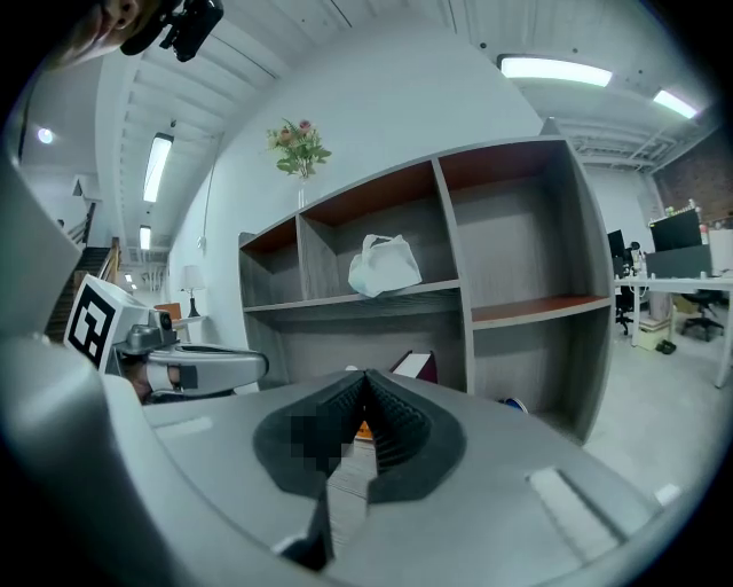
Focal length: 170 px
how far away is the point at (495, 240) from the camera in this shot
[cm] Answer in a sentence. The camera is separated from the point at (495, 240) by 31.2 cm.
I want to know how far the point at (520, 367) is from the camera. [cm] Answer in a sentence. In this image, the depth of the point at (520, 367) is roughly 28.9 cm.
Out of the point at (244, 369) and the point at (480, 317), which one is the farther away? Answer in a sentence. Of the two, the point at (244, 369) and the point at (480, 317), the farther is the point at (480, 317).
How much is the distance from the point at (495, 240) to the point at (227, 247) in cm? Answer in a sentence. A string stretched from the point at (495, 240) to the point at (227, 247) would measure 120.8 cm.
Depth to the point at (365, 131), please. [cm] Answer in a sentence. From the look of it, the point at (365, 131) is 42.5 cm from the camera.
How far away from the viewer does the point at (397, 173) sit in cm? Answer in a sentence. The point at (397, 173) appears at a camera distance of 27.8 cm.
